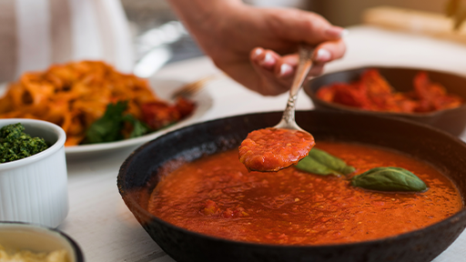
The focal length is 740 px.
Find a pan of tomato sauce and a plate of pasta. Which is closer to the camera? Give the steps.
Pan of tomato sauce: pixel (299, 199), depth ~ 53.9 cm
Plate of pasta: pixel (83, 105), depth ~ 68.9 cm
Compare the depths: 53.9 < 68.9
Answer: pan of tomato sauce
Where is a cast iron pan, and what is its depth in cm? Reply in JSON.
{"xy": [444, 78], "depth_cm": 78.8}
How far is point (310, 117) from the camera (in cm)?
64.7
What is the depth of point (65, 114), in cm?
67.5
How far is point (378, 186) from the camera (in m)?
0.54
